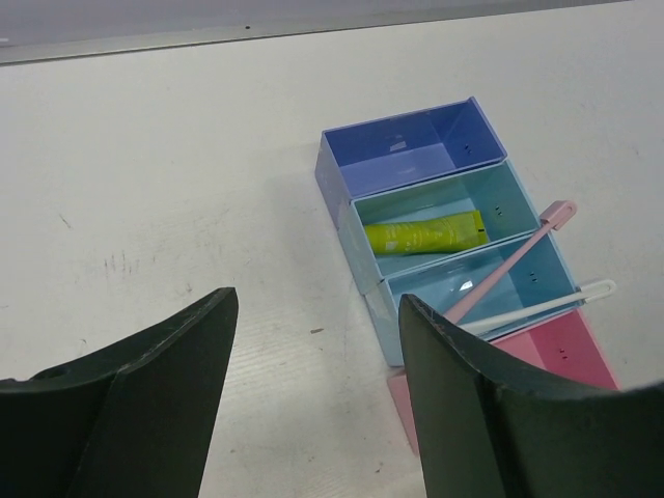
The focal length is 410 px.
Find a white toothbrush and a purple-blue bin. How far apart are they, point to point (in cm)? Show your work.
White toothbrush: pixel (596, 289), depth ≈ 34.3 cm
Purple-blue bin: pixel (369, 158), depth ≈ 44.5 cm
Gap in the image plane ≈ 22.7 cm
Depth gap = 44.5 - 34.3 = 10.2 cm
Straight-line distance = √(gap in the image plane² + depth gap²) = √(22.7² + 10.2²) = 24.9 cm
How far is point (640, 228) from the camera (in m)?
0.485
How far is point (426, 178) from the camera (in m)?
0.369
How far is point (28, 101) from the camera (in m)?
0.413
